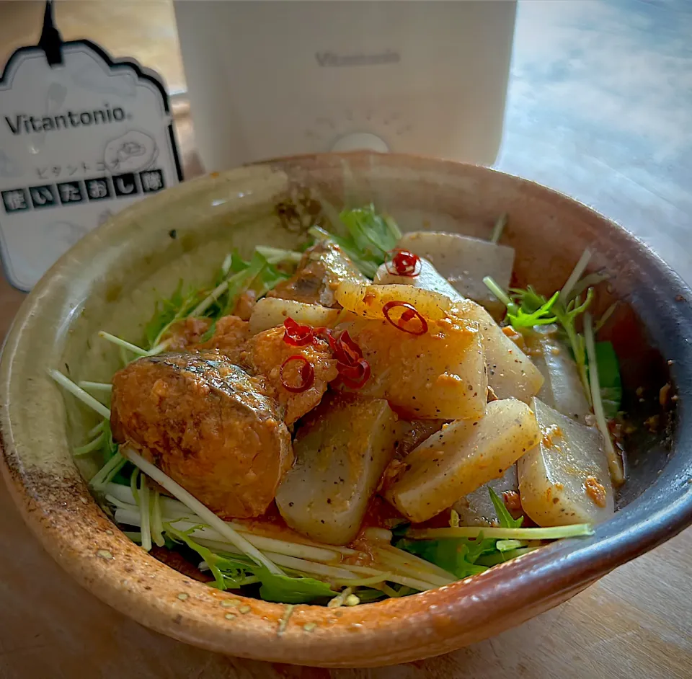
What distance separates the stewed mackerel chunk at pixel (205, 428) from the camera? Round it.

0.25 m

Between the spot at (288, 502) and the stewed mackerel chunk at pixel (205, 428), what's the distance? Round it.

0.03 m

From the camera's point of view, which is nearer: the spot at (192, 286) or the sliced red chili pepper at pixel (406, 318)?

the sliced red chili pepper at pixel (406, 318)

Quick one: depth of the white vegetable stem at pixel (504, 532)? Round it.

0.25 m

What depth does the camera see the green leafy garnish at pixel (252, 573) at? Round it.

0.26 m

